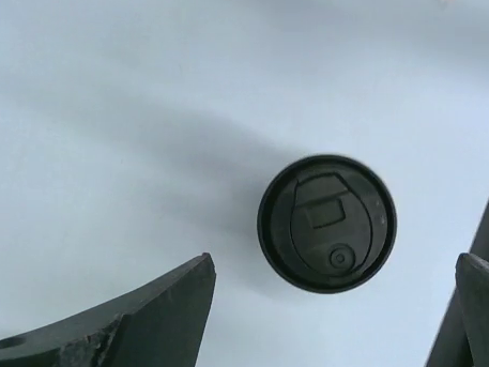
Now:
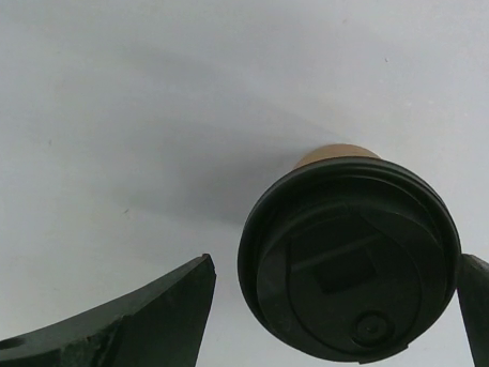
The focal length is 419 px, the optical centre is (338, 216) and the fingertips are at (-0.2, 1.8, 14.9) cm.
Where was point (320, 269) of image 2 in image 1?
[311, 210]
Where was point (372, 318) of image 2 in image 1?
[341, 251]
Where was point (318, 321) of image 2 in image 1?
[306, 248]
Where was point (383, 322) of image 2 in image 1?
[348, 255]
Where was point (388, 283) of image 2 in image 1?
[353, 225]
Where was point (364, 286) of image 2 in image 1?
[337, 225]
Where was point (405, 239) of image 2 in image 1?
[363, 195]
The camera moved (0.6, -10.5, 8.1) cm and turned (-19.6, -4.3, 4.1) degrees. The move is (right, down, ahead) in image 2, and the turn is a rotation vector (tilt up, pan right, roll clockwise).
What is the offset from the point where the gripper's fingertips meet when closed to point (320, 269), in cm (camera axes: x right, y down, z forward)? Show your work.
Match in image 1: (311, 210)
Lens distortion: small
Without the rotation = (311, 210) rotated by (19.6, 4.3, -4.1) degrees = (336, 61)
Disparity in y = 61 - 269 = -208 px
Pixels from centre = 61 - 216 = -155 px
Depth = (focal length * move down - pixels from centre * move ahead) / disparity = (419 * (-10.5) - (-155) * 8.1) / (-208) = (-4399.5 - (-1255.5)) / (-208) = -3144 / (-208) = 15.1 cm
Right of the camera = (x - centre x) * depth / focal length = (320 - 338) * 15.1 / 419 = -0.6 cm
Down from the camera = (y - centre y) * depth / focal length = (269 - 216) * 15.1 / 419 = 1.9 cm
Offset = (right, down, depth) - fingertips = (-0.6, 1.9, 15.1) - (-0.2, 1.8, 14.9) = (-0.4, 0.1, 0.2) cm
Would the fingertips close on that exact spot? yes
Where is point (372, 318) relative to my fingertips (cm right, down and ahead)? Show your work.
Match in image 1: (341, 251)
Lens distortion: small
Without the rotation = (341, 251) rotated by (19.6, 4.3, -4.1) degrees = (371, 104)
Disparity in y = 104 - 318 = -214 px
Pixels from centre = 104 - 216 = -112 px
Depth = (focal length * move down - pixels from centre * move ahead) / disparity = (419 * (-10.5) - (-112) * 8.1) / (-214) = (-4399.5 - (-907.2)) / (-214) = -3492.3 / (-214) = 16.3 cm
Right of the camera = (x - centre x) * depth / focal length = (372 - 338) * 16.3 / 419 = 1.3 cm
Down from the camera = (y - centre y) * depth / focal length = (318 - 216) * 16.3 / 419 = 4.0 cm
Offset = (right, down, depth) - fingertips = (1.3, 4.0, 16.3) - (-0.2, 1.8, 14.9) = (1.5, 2.2, 1.4) cm
Would the fingertips close on that exact spot? no
